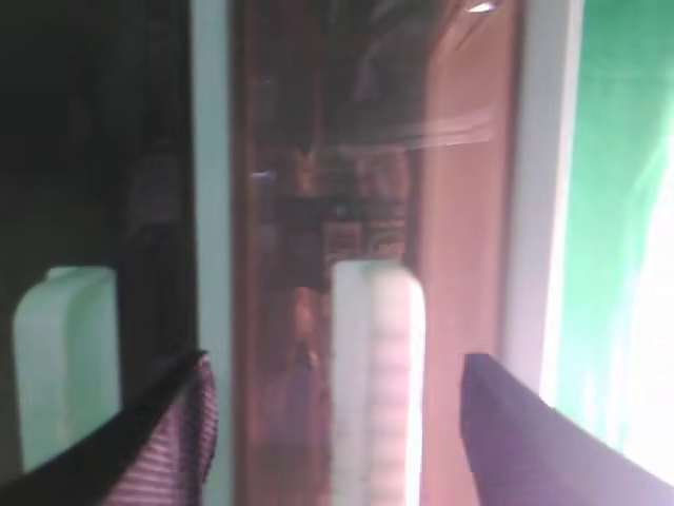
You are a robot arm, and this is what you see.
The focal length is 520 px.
how far between the drawer @ (x=316, y=211) and the spot at (x=221, y=73)
A) 4.8 cm
B) 13.1 cm
C) 7.9 cm
Answer: A
Is the drawer @ (x=316, y=211) out past 20 cm from the camera?
A) No
B) Yes
Answer: A
whether the spot at (x=57, y=244) is farther from the viewer than the spot at (x=541, y=459)
A) Yes
B) No
Answer: A
The spot at (x=568, y=356) — depth?
A) 18.0 cm
B) 37.9 cm
Answer: B
The spot at (x=182, y=284) is how far from the camera?
A) 15.6 cm
B) 7.3 cm
Answer: A
Is the spot at (x=221, y=73) less than 30 cm from the camera?
A) Yes
B) No
Answer: A
What is the depth value of the spot at (x=468, y=347)?
A) 16.2 cm
B) 9.3 cm
Answer: A
What's the depth to the spot at (x=312, y=180)?
A) 33.1 cm
B) 15.5 cm
Answer: B
